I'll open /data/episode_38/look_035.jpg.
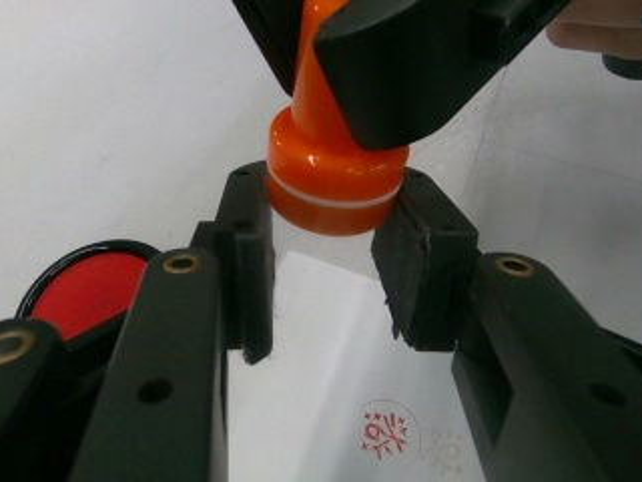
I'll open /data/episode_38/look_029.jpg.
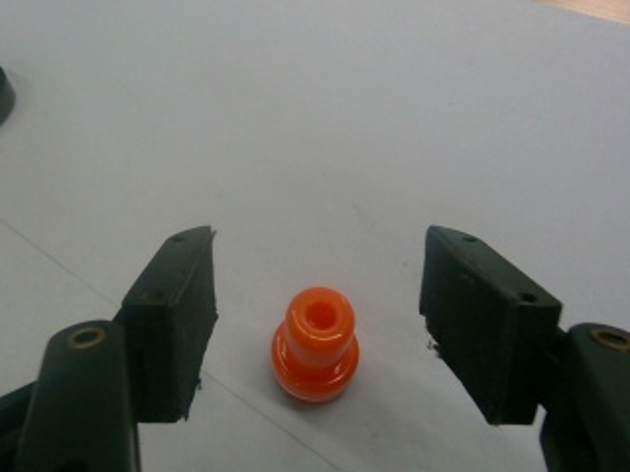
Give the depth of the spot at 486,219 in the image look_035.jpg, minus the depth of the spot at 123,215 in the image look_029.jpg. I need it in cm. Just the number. 3.1
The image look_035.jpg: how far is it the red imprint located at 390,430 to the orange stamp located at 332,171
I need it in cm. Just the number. 10.9
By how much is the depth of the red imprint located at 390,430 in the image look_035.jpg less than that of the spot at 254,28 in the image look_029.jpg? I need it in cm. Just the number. 9.8
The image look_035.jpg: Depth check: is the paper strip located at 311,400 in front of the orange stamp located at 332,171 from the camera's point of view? nope
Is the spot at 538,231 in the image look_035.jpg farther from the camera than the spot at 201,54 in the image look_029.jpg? nope
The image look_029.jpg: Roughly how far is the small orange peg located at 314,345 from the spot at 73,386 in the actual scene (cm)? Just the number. 6.1
